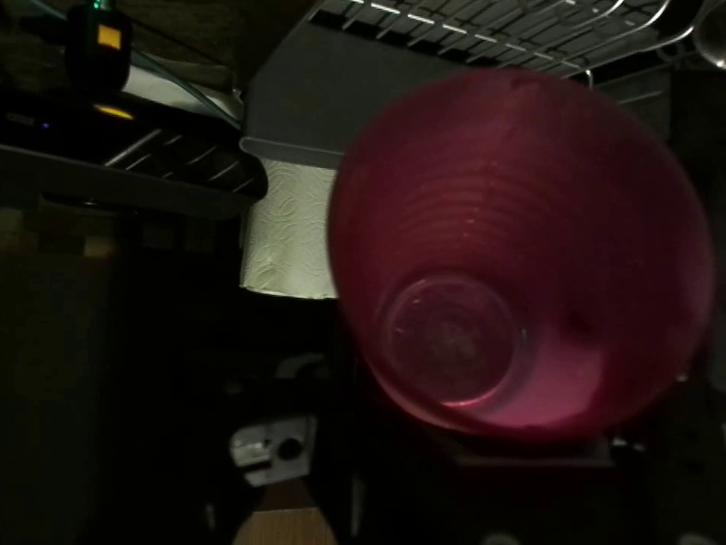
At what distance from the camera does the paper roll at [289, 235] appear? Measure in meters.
Around 0.638 m.
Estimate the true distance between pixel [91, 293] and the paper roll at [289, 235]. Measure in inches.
Around 41.3 in.
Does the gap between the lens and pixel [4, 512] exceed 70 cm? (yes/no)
Yes.
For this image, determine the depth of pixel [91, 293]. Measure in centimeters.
Around 146.6 cm.
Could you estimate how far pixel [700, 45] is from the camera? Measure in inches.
Around 12.7 in.
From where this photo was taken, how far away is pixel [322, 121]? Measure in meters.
Around 0.456 m.
